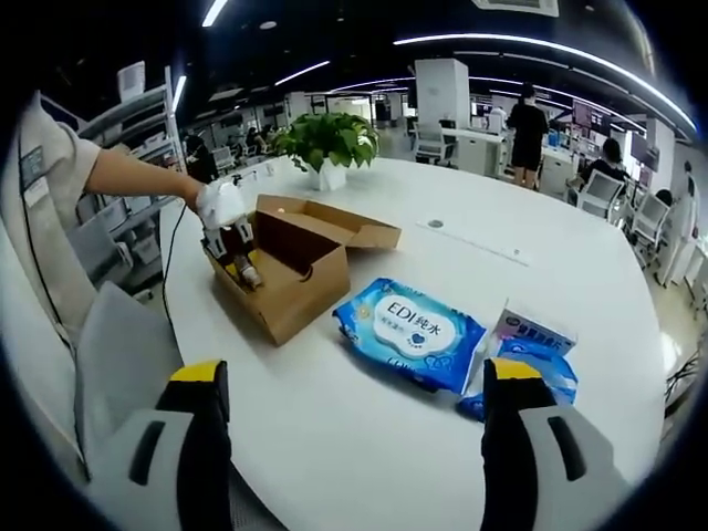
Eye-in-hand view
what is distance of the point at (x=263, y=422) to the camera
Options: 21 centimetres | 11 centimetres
21 centimetres
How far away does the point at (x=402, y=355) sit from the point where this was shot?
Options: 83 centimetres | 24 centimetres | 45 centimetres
24 centimetres
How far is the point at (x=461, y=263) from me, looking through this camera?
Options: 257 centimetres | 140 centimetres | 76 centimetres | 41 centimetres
41 centimetres
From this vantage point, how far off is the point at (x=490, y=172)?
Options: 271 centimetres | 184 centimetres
271 centimetres
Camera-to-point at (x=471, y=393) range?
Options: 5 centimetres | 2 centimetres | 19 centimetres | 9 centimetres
19 centimetres
